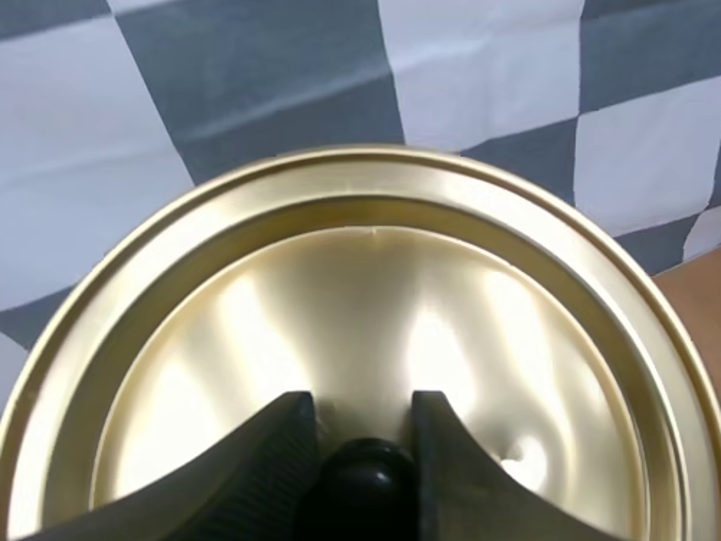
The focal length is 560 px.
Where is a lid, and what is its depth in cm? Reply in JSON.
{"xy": [361, 278], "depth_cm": 14.9}
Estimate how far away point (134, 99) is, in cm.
34.1
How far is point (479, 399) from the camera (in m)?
0.143
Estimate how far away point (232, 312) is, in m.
0.147
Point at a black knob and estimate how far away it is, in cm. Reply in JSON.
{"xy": [359, 515], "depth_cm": 11.1}
